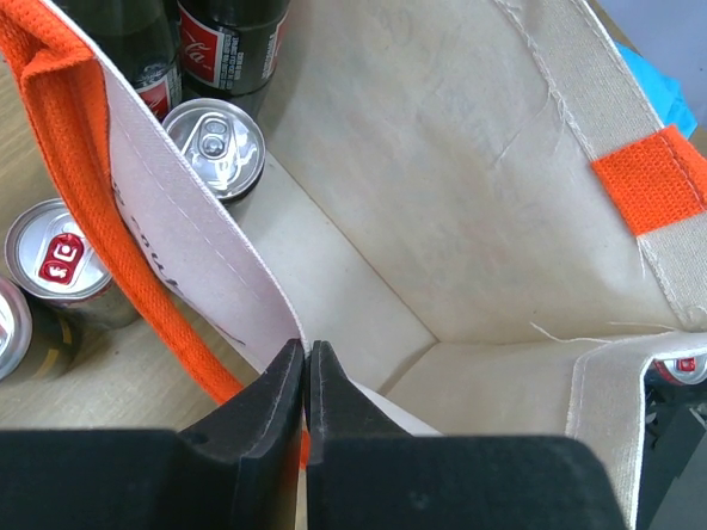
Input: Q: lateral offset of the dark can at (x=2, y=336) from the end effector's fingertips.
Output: Left: 13.4 cm.
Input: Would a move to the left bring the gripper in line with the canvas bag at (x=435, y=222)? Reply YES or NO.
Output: NO.
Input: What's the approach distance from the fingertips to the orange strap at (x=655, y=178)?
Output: About 7.9 cm.
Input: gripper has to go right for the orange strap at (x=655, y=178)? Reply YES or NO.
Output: YES.
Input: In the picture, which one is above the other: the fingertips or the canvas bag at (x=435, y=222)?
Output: The canvas bag at (x=435, y=222).
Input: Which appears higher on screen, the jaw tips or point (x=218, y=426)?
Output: The jaw tips.
